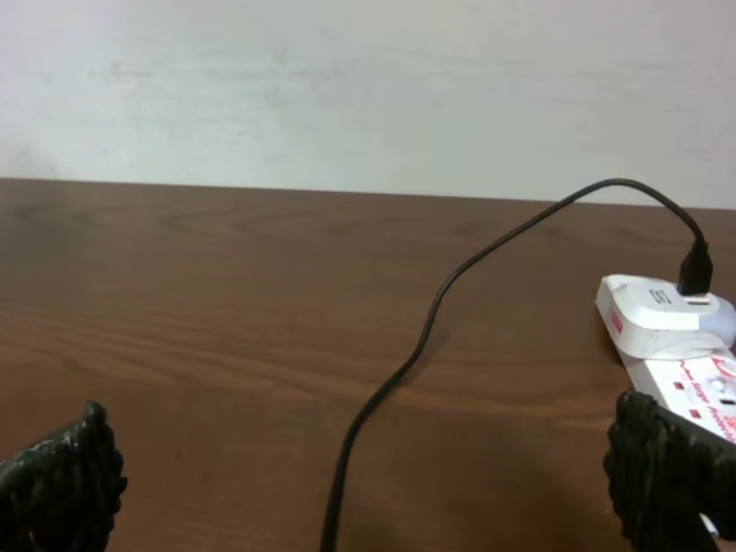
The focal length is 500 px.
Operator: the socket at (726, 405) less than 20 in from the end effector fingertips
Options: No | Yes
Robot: Yes
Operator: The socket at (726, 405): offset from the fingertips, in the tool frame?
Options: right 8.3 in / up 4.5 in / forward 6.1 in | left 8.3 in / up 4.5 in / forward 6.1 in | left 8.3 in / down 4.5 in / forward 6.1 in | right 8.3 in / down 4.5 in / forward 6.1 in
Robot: right 8.3 in / down 4.5 in / forward 6.1 in
